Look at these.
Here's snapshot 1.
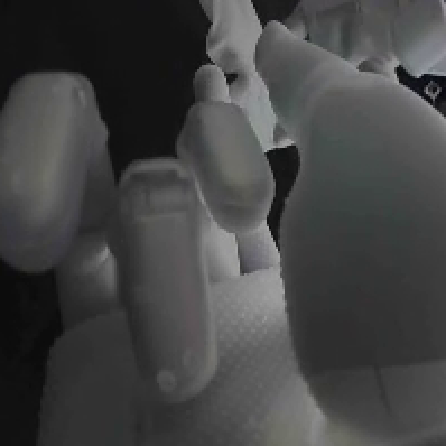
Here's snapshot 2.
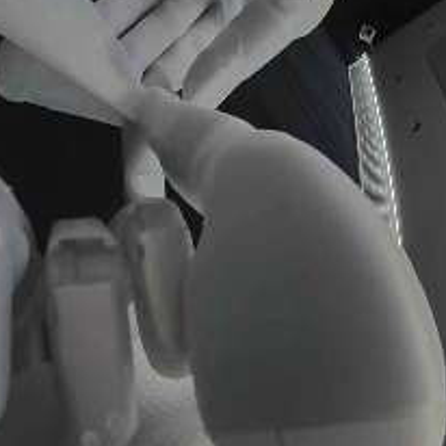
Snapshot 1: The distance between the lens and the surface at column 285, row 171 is 993 mm.
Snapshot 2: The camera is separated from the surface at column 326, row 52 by 2112 mm.
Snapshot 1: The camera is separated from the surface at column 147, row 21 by 612 mm.
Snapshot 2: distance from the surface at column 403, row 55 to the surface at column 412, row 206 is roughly 1163 mm
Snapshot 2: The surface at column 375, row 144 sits 1965 mm from the camera.
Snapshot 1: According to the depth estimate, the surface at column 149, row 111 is 624 mm from the camera.
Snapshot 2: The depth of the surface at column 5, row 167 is 431 mm.
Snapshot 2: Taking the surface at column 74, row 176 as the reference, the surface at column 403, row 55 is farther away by 1452 mm.
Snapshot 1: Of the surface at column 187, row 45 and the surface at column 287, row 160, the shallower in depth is the surface at column 187, row 45.
